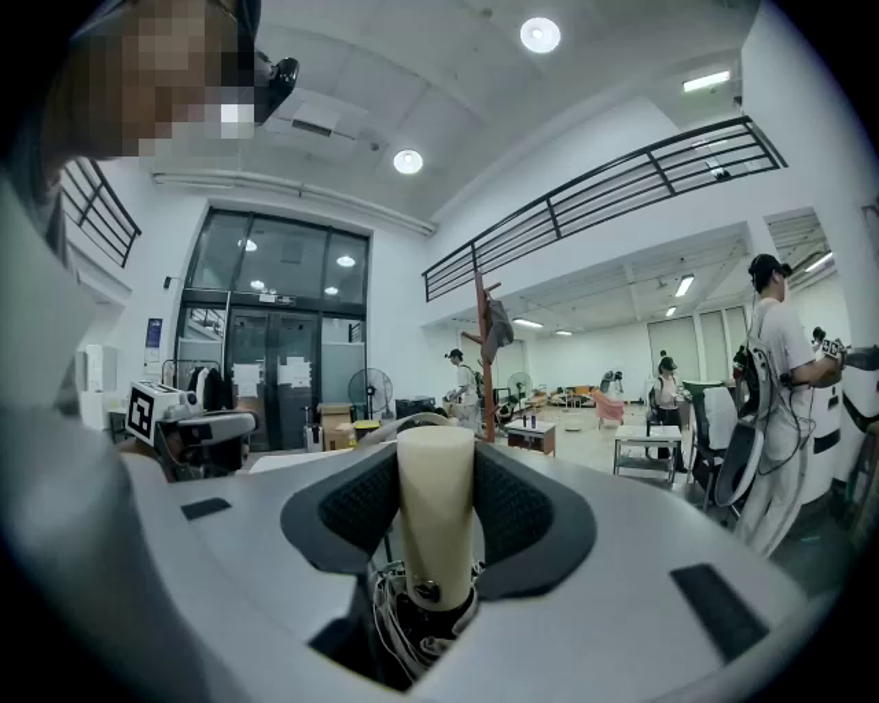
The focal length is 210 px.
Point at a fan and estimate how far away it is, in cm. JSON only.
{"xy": [371, 389], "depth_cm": 360.6}
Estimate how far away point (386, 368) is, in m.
3.97
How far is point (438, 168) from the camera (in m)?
3.26
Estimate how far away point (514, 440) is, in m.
2.73
